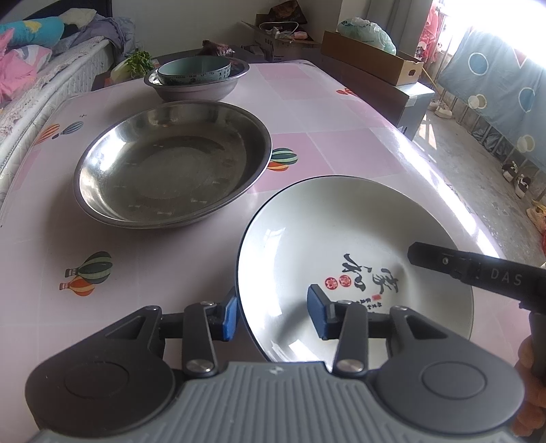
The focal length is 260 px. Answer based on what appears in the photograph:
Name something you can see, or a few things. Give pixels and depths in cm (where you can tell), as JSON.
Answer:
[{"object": "cardboard box", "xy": [369, 61], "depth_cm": 77.0}, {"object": "teal bowl", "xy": [195, 70]}, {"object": "smaller steel bowl", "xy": [195, 90], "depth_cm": 29.3}, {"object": "wide steel basin", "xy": [171, 164], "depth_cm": 24.5}, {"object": "white plate", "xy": [341, 239], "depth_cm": 19.3}, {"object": "pink table", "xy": [51, 256]}]

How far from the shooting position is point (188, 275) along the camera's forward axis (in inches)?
7.05

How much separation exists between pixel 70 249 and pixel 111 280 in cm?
6.1

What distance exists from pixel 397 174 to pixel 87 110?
515mm

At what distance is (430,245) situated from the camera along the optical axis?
0.529ft

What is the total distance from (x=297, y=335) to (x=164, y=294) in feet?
0.318

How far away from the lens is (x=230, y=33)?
4.554 feet

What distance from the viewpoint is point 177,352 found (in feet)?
0.464

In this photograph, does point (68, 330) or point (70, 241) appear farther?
point (70, 241)

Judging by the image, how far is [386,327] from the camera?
0.086 meters

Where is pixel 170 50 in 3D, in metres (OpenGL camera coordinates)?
(-0.730, 1.271, -1.329)

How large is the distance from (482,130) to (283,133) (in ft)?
7.577

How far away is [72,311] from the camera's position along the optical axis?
0.474 ft

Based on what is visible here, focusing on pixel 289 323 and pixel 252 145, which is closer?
pixel 289 323

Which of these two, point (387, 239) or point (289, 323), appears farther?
point (387, 239)

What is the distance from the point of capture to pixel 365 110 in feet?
1.226

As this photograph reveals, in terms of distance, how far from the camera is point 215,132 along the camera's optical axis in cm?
27.0

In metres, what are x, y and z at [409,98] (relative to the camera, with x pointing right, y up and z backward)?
(0.498, 0.493, -0.744)
